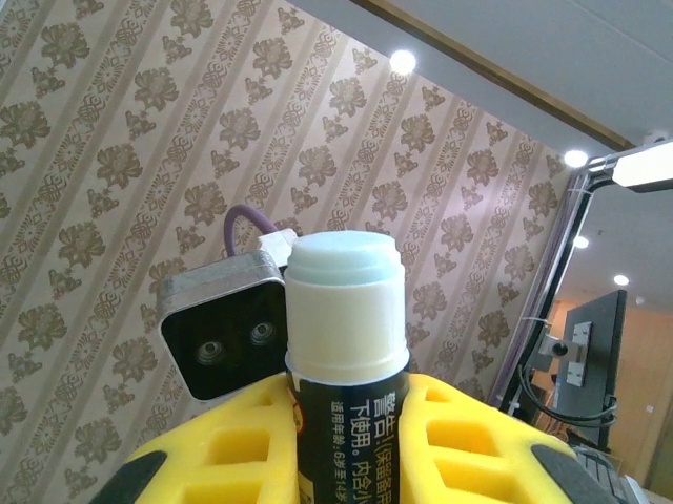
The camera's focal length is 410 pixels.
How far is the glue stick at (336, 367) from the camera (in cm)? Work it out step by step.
Real size: about 2.3 cm
Edges: (287, 368), (407, 366)
Apparent size = sqrt((407 - 287)^2 + (368 - 366)^2) = 120 px
Distance = focal length * real size / apparent size = 410 * 2.3 / 120 = 7.9 cm
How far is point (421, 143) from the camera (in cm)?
73.9
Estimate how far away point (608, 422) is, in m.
0.561
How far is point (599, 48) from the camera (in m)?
2.021
